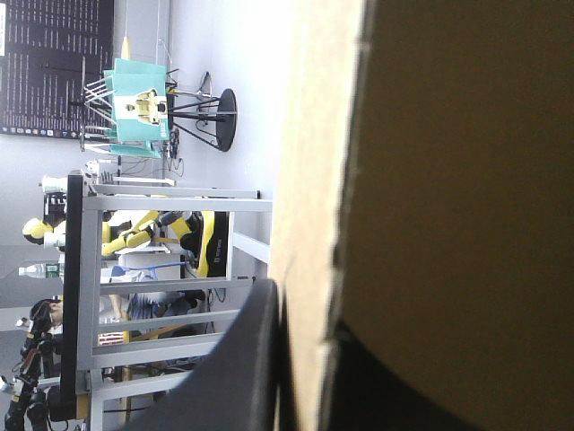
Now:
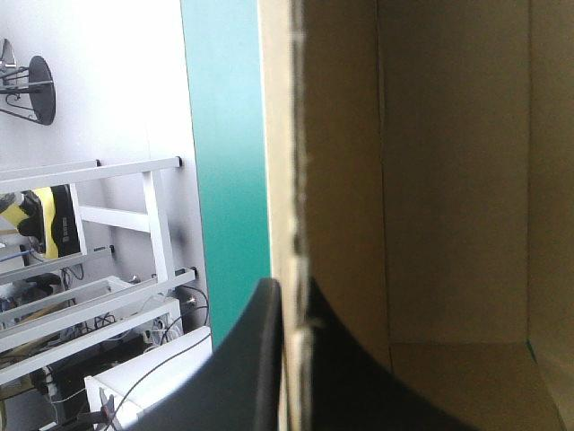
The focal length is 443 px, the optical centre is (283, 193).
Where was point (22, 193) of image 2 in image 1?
[191, 211]
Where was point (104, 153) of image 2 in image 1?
[265, 186]
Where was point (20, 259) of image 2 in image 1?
[178, 268]
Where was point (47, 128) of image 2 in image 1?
[223, 154]
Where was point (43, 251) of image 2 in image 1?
[196, 267]
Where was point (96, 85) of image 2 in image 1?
[271, 121]
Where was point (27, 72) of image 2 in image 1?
[218, 103]
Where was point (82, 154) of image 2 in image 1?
[246, 183]
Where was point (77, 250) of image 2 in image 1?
[223, 274]
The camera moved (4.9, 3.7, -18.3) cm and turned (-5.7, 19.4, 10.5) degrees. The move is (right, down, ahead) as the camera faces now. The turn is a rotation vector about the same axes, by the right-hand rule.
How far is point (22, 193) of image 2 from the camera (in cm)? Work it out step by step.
In image 1: (191, 211)
Lens distortion: small
With the camera's turn undone = (191, 211) rotated by (5.7, -19.4, -10.5) degrees = (18, 200)
Shift in y = 200 - 193 = 7 px, too small to triangulate
Depth ≈ 326.7 cm
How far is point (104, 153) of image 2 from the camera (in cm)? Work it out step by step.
In image 1: (265, 186)
Lens distortion: small
With the camera's turn undone = (265, 186) rotated by (5.7, -19.4, -10.5) degrees = (101, 158)
Shift in y = 158 - 153 = 5 px, too small to triangulate
Depth ≈ 277.3 cm
